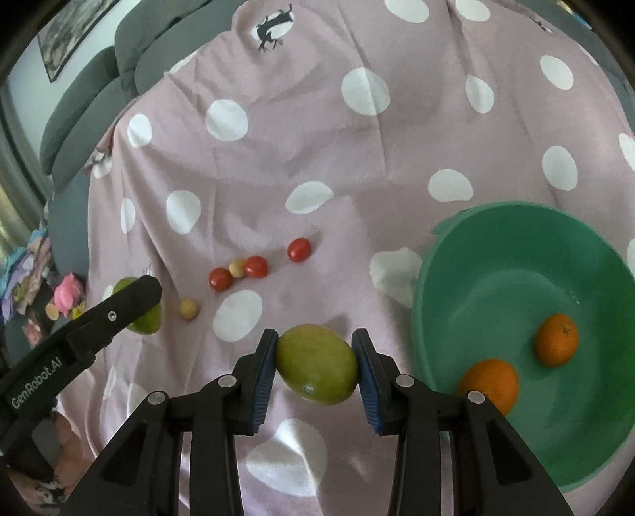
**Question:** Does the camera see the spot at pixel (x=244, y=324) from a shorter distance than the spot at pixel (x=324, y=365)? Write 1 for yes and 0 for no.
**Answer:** 0

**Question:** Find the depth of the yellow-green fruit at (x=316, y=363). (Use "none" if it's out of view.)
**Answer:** By my estimate, the yellow-green fruit at (x=316, y=363) is 9.3 centimetres from the camera.

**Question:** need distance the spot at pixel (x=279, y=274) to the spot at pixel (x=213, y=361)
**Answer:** The estimated distance from the spot at pixel (x=213, y=361) to the spot at pixel (x=279, y=274) is 12.7 centimetres.

